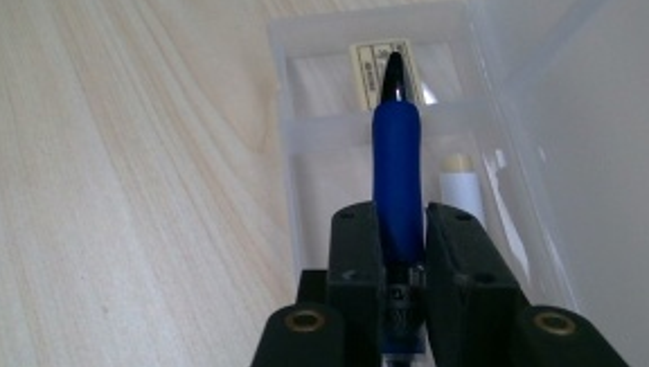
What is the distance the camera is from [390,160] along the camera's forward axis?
0.306ft

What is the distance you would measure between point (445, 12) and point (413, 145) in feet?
0.348

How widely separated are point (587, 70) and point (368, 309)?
0.317 feet

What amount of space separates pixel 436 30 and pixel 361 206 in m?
0.120

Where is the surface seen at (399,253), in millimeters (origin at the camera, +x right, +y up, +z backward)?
(14, -13, -89)

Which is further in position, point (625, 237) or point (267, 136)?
point (267, 136)

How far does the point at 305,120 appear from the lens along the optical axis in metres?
0.179

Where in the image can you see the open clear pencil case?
[596,129]

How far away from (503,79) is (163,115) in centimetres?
12.0

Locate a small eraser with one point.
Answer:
(377, 64)

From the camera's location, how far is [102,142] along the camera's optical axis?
0.586 feet

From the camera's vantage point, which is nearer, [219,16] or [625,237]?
[625,237]

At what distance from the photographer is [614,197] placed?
11.9cm

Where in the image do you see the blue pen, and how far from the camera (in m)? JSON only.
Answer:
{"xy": [395, 178], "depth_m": 0.092}

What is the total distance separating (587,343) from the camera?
60 mm

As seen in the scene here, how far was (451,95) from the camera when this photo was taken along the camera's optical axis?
0.183m

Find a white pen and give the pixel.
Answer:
(463,201)

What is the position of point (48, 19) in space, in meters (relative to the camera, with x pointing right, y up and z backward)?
(-0.110, 0.065, -0.204)

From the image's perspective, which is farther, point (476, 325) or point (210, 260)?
point (210, 260)

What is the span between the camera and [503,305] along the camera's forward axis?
0.221 feet

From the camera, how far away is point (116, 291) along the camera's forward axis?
15.6 centimetres
